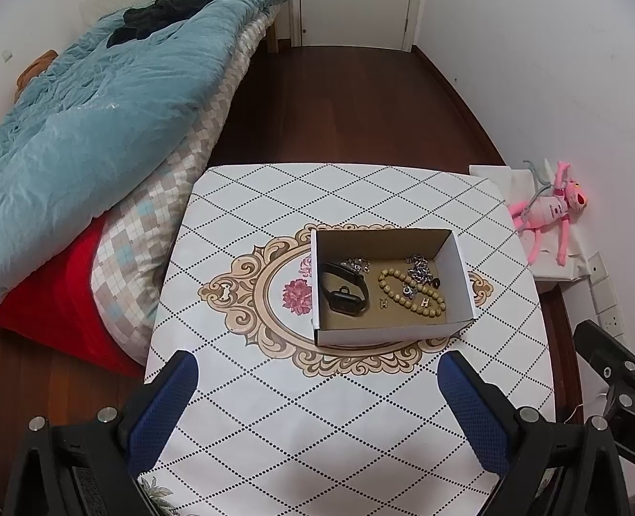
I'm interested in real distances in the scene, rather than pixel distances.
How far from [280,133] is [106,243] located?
1.01 m

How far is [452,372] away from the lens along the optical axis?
3.76 inches

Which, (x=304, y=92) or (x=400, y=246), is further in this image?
(x=304, y=92)

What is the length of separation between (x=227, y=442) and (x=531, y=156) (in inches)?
48.92

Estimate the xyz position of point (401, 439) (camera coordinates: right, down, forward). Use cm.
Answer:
(9.7, 20.7, 28.0)

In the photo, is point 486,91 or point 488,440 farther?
point 486,91

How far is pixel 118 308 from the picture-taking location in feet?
1.14

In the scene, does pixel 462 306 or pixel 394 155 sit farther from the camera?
pixel 394 155

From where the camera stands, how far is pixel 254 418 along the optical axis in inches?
11.52

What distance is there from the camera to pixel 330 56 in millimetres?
1679

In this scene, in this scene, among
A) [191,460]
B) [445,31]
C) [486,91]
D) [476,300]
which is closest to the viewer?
[191,460]

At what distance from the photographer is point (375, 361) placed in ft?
1.07

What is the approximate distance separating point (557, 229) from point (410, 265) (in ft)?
2.35

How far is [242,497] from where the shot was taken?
24.2cm

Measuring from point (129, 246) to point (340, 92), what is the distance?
1.41m

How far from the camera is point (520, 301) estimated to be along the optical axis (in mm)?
363

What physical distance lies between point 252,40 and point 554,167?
3.989 feet

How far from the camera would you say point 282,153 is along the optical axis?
1.15m

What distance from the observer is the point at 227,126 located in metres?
1.24

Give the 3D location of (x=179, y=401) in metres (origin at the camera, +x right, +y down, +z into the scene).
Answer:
(-0.050, 0.051, 0.088)

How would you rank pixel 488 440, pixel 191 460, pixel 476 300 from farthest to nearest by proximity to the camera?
1. pixel 476 300
2. pixel 191 460
3. pixel 488 440

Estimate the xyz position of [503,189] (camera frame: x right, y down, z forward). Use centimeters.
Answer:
(60.4, -22.6, 79.3)

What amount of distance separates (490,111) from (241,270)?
134.8 centimetres
